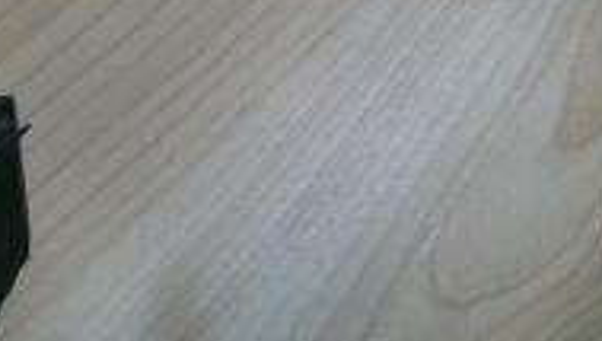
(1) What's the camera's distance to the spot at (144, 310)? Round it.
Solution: Around 0.14 m.
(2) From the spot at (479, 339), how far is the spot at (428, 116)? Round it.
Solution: Around 0.05 m.
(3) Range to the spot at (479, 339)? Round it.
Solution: Around 0.14 m.
